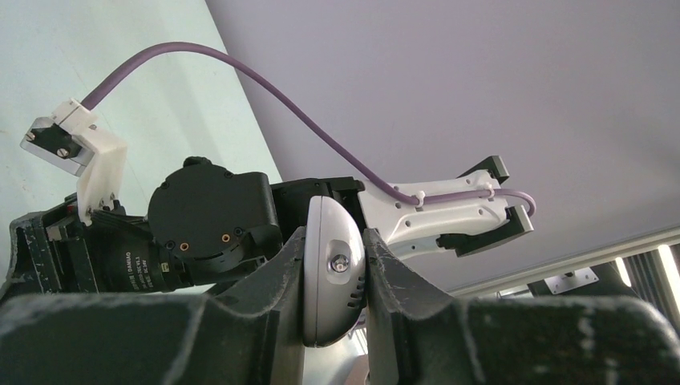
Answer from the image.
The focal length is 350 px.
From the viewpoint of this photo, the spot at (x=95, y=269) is 226mm away.
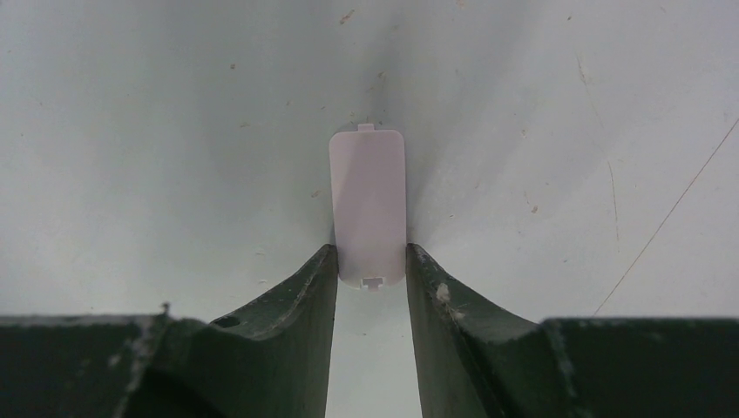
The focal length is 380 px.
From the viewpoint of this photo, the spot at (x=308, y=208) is 146mm away.
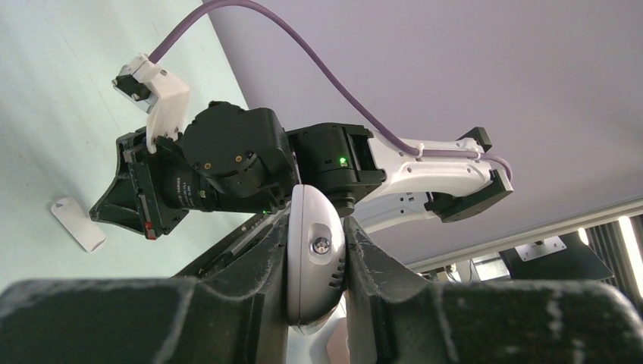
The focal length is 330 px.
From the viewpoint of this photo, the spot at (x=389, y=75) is 783mm away.
